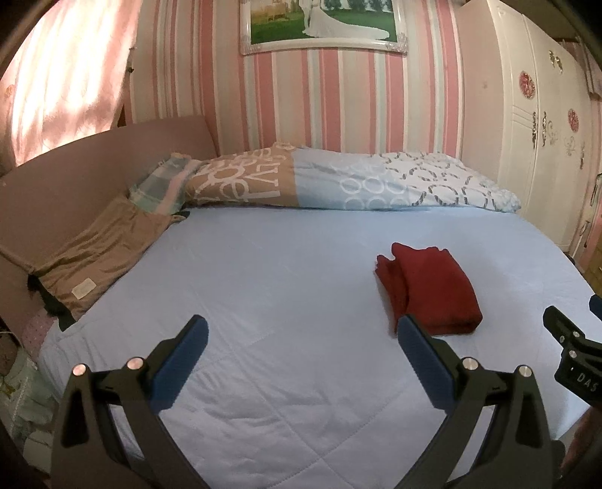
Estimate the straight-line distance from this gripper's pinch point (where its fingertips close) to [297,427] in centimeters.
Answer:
27.4

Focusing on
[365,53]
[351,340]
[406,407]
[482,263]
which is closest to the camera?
[406,407]

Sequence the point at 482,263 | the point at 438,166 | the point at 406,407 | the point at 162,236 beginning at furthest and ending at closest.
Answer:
the point at 438,166 > the point at 162,236 > the point at 482,263 > the point at 406,407

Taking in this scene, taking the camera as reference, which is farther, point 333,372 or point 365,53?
point 365,53

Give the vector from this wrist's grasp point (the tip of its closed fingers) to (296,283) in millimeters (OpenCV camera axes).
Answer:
(-11, 54, 443)

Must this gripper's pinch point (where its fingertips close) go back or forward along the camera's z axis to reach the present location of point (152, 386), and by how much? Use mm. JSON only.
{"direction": "back", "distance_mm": 74}

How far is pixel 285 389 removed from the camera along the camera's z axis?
1.087 ft

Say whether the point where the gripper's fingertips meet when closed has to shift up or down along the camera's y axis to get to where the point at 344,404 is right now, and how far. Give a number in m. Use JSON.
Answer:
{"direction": "down", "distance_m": 0.212}

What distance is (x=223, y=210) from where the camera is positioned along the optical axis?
3.403 ft

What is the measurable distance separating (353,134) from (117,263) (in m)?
1.786

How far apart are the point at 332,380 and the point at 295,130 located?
1820 millimetres

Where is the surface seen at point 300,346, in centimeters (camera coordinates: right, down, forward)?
(-0.1, 18.6, 41.0)

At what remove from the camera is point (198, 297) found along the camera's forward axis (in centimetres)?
53.2

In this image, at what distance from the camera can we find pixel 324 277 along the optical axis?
1.947 ft

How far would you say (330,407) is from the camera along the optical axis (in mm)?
300

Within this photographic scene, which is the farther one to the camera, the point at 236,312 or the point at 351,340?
the point at 236,312

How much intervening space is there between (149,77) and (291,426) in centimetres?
190.1

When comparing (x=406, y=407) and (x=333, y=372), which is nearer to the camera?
(x=406, y=407)

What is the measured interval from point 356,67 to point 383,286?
5.727 feet

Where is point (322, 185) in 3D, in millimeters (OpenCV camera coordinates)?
(90, -266, 960)

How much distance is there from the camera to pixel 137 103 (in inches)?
38.65

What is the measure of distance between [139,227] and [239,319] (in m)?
0.693

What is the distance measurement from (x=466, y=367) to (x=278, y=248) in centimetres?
67.8

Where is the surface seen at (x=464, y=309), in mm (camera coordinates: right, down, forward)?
(343, 128, 387)

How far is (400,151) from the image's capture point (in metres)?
1.690

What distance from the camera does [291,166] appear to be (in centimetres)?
102.9

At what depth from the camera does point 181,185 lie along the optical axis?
3.537 ft
